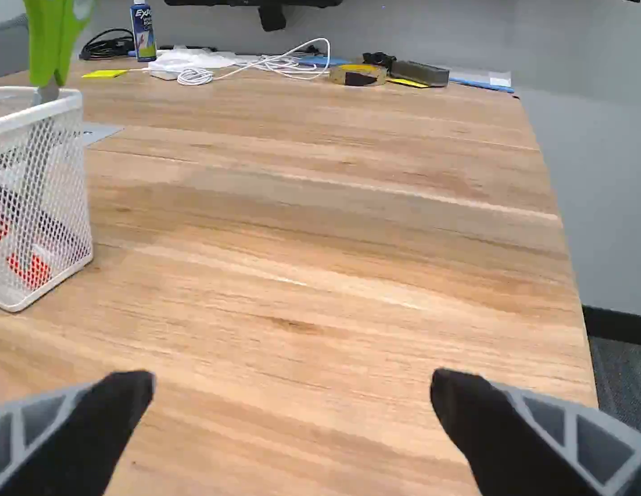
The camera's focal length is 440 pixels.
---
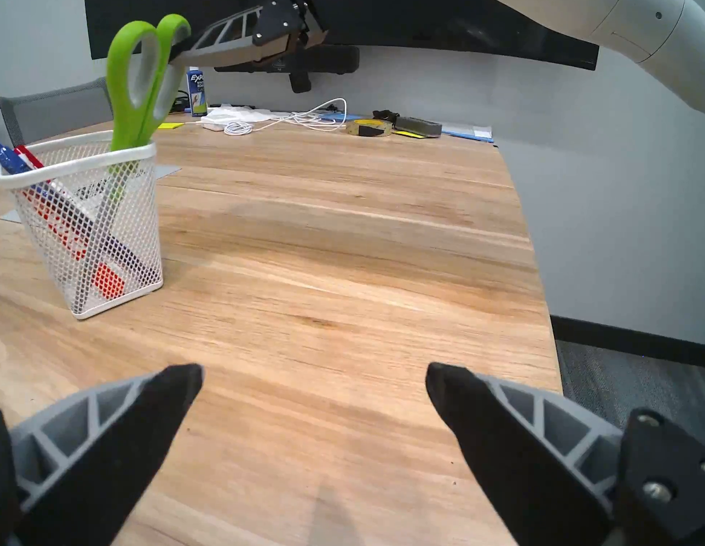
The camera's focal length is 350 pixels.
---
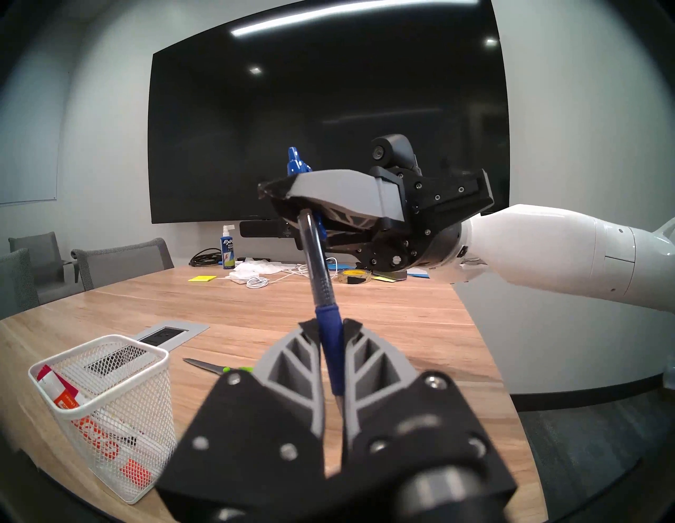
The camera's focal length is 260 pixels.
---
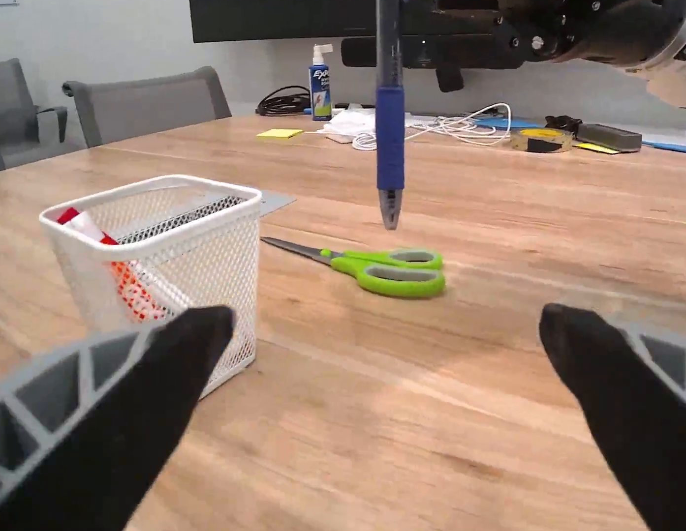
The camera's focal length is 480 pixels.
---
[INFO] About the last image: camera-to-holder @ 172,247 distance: 23.1 cm
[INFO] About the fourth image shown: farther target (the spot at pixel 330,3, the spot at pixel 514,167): the spot at pixel 330,3
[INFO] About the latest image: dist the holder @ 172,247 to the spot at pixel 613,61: 24.0 cm
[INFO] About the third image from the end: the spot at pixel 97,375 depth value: 18.1 cm
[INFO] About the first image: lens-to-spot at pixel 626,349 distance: 131.6 cm
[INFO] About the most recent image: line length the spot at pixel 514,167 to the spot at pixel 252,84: 109.0 cm
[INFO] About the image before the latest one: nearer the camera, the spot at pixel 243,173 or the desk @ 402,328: the desk @ 402,328
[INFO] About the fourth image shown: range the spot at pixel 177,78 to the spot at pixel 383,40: 123.7 cm
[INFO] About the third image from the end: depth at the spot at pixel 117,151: 20.0 cm
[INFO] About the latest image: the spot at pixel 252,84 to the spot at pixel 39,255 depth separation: 104.2 cm
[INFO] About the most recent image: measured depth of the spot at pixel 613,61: 21.7 cm
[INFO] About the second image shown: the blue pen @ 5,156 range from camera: 16.5 cm
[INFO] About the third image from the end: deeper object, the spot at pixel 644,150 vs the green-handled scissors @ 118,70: the spot at pixel 644,150
